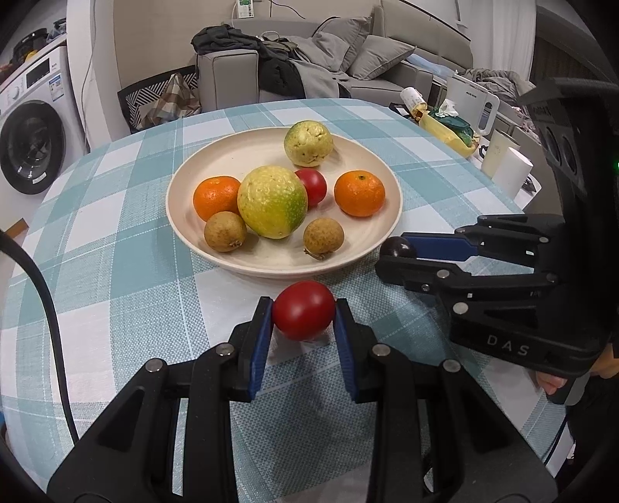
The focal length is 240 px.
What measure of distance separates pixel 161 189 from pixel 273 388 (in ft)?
0.801

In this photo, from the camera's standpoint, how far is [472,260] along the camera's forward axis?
0.194m

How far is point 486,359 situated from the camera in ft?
0.427

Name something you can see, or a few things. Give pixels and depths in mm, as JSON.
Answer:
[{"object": "tomato", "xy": [304, 314], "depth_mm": 113}]

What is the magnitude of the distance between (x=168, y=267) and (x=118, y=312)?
0.195ft

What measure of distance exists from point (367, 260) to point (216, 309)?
0.123m

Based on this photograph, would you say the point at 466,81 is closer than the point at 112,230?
No

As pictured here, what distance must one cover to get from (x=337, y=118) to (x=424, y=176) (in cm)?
20.7

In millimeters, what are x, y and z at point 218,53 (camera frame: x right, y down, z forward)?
(-388, -871, 788)

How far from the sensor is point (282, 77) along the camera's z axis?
3.305 ft

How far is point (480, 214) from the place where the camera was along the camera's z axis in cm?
24.8

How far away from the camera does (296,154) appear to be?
0.244m

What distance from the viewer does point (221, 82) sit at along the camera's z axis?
85.3 centimetres

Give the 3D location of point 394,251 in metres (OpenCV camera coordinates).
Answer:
(0.068, 0.006, 0.168)

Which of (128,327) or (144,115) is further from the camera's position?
(144,115)

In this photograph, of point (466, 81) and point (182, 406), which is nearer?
point (182, 406)

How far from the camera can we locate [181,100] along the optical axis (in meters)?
1.593

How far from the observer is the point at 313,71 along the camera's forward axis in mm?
1069
